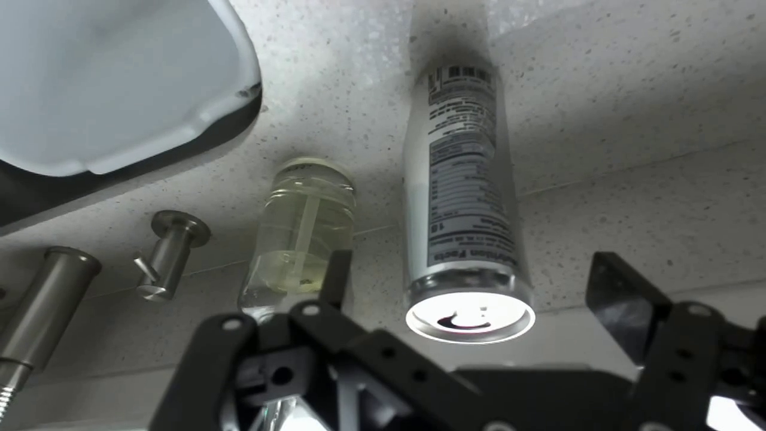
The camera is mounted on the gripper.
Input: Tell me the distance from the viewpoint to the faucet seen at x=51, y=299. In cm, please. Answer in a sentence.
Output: The distance between the lens and the faucet seen at x=51, y=299 is 43.8 centimeters.
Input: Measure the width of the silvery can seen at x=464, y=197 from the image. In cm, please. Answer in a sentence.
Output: The silvery can seen at x=464, y=197 is approximately 5.5 centimeters in width.
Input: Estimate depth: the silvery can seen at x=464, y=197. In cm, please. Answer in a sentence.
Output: The z-distance from the camera to the silvery can seen at x=464, y=197 is 19.7 centimeters.
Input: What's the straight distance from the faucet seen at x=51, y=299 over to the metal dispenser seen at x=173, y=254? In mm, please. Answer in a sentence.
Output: Measured point to point, the faucet seen at x=51, y=299 and the metal dispenser seen at x=173, y=254 are 157 millimeters apart.
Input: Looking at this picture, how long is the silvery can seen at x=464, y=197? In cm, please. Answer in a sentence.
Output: The maximum extent of the silvery can seen at x=464, y=197 is roughly 15.6 centimeters.
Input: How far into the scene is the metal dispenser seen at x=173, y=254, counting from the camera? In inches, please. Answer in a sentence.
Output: The metal dispenser seen at x=173, y=254 has a depth from the camera of 15.5 inches.
